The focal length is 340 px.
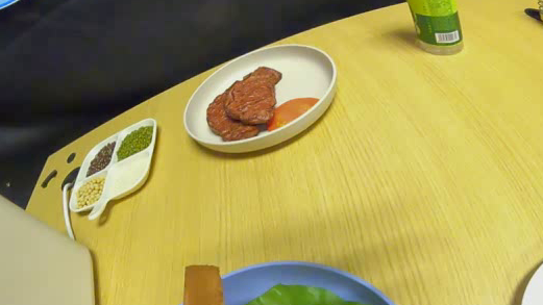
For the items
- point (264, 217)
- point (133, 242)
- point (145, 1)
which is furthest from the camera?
point (145, 1)

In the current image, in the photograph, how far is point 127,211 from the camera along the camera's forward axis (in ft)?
1.289

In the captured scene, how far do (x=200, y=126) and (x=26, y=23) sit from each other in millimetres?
423

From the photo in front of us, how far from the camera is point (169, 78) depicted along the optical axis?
62.6 centimetres

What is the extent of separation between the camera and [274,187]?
32.8 centimetres

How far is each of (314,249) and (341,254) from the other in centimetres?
2.4

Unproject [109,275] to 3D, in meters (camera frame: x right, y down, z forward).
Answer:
(-0.175, 0.152, 0.320)

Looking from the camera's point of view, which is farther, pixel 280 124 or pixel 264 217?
pixel 280 124

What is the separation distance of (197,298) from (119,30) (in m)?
0.574

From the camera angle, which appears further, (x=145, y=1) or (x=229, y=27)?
(x=229, y=27)

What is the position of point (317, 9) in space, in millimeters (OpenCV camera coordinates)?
(93, -300, 573)

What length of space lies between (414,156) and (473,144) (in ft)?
0.201

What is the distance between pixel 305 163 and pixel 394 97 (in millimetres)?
135

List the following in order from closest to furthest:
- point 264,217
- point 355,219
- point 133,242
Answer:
point 355,219 < point 264,217 < point 133,242

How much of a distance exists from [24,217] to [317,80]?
14.92 inches

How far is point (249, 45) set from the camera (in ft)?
1.986

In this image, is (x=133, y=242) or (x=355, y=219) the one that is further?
(x=133, y=242)

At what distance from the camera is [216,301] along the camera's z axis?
126 millimetres

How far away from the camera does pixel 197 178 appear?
38.6 cm

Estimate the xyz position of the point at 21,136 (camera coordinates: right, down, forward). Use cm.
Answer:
(-56.4, -6.8, 63.6)

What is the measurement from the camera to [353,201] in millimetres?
282

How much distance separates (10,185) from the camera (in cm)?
70.3

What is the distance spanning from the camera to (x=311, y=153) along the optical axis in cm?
34.4
